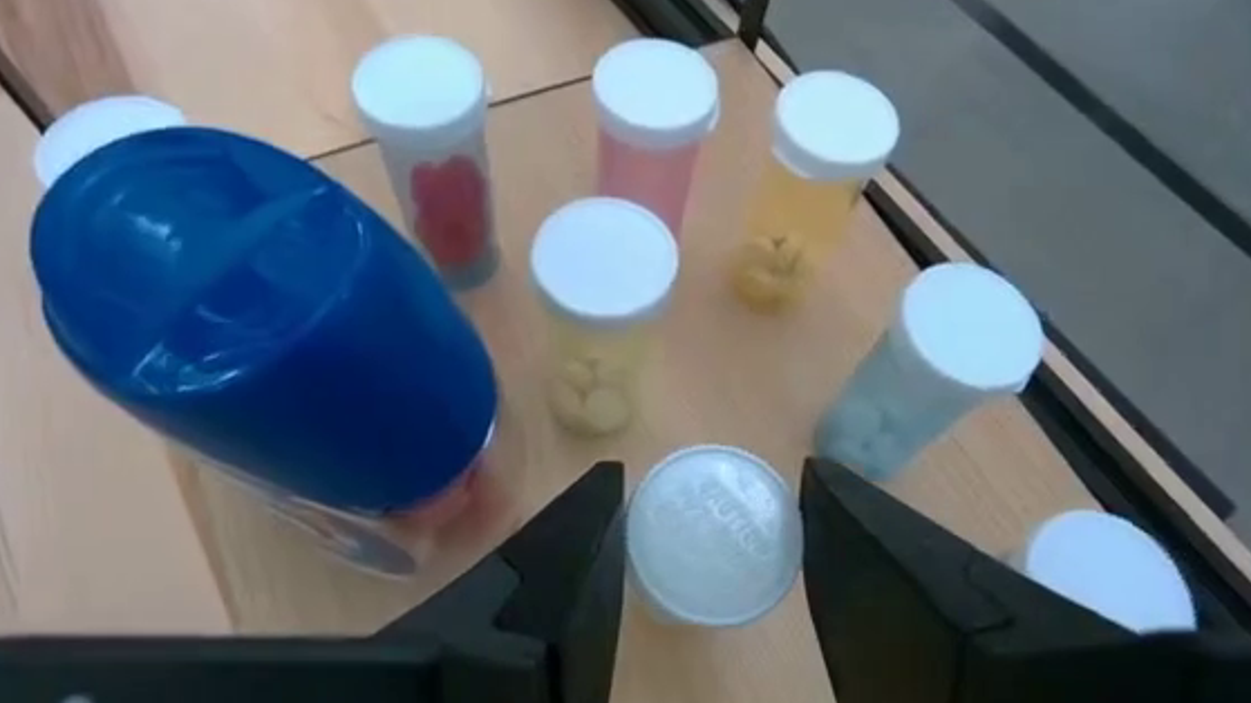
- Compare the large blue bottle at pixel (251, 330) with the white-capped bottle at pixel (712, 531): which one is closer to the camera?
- the large blue bottle
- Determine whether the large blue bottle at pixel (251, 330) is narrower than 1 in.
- nope
